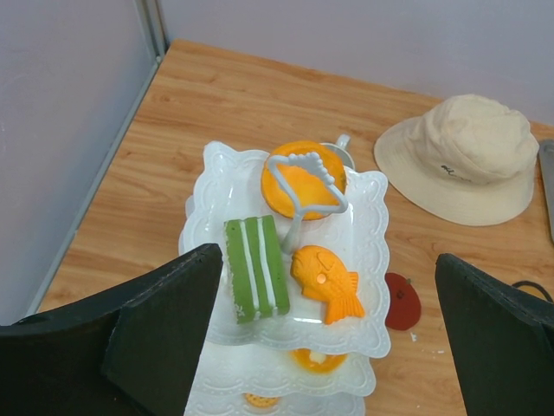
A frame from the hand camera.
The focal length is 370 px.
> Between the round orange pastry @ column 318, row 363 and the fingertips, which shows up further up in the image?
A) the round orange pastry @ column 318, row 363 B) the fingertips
B
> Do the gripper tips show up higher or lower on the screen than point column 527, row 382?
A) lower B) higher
B
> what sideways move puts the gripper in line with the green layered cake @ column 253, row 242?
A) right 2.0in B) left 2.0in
B
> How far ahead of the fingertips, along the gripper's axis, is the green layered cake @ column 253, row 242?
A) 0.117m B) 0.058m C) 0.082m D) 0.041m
B
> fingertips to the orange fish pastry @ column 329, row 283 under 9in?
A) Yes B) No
A
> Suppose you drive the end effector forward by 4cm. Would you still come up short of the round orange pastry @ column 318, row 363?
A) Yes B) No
B
